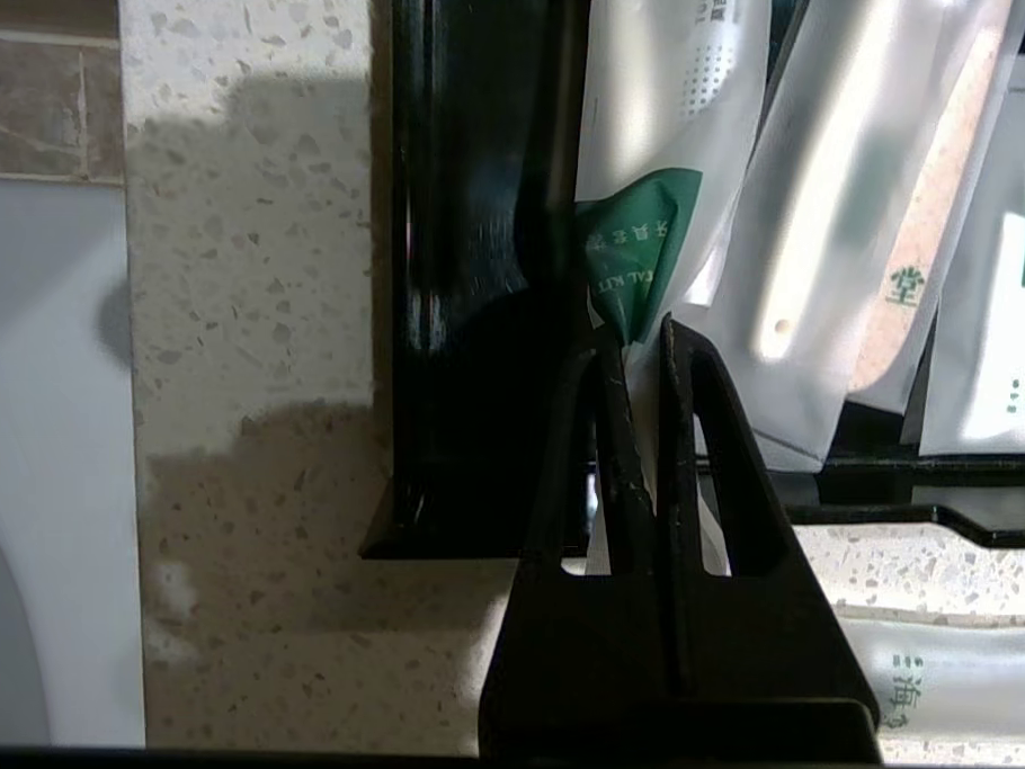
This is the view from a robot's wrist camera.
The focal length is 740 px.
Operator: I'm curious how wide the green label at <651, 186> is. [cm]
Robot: 2.0 cm.
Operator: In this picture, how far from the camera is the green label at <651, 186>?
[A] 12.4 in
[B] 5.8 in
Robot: [B] 5.8 in
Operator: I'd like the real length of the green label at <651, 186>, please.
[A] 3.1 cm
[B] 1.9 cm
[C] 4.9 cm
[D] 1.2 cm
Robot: [A] 3.1 cm
